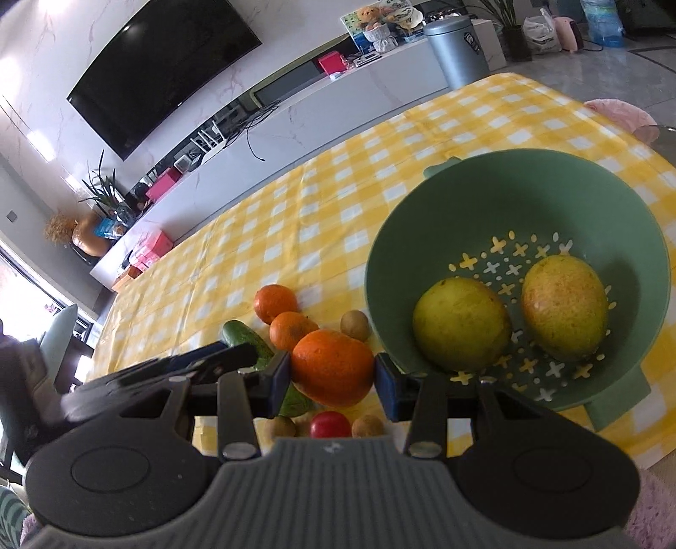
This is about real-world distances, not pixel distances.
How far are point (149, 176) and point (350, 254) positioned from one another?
2213 mm

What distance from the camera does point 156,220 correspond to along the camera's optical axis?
1916mm

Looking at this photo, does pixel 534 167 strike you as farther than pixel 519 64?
No

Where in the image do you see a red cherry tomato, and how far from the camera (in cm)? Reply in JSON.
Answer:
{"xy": [329, 423], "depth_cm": 21.9}

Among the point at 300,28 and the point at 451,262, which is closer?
the point at 451,262

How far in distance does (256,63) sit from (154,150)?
3.002 ft

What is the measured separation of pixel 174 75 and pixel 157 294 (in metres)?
1.558

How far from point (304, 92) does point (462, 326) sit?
1.774 metres

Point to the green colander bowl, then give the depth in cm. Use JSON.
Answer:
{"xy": [499, 182], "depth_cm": 22.1}

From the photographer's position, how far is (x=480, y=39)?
1.175m

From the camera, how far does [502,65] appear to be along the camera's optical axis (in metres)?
1.284

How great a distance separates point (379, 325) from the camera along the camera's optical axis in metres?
0.183

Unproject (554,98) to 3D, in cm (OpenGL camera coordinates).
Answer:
(33.5, 28.2, -33.1)

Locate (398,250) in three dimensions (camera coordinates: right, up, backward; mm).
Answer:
(48, 24, -229)

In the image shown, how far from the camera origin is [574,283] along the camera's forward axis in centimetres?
14.2

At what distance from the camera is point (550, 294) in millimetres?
151

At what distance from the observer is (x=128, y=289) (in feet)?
2.458

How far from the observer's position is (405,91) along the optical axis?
1436mm

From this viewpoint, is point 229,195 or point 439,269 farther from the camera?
point 229,195
